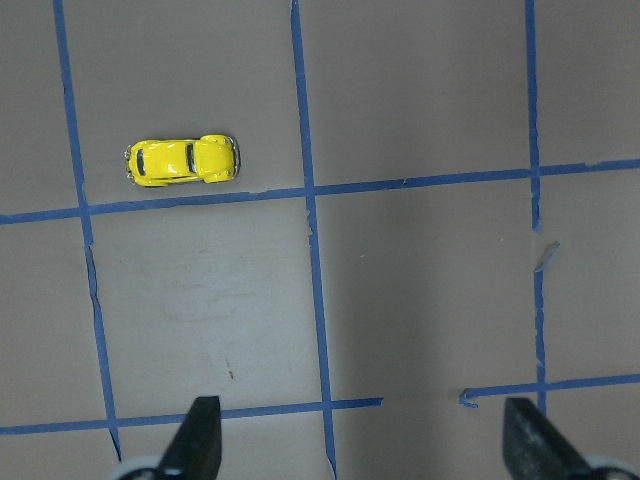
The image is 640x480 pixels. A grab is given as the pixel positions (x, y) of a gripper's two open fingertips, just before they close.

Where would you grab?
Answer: [[176, 132], [184, 192]]

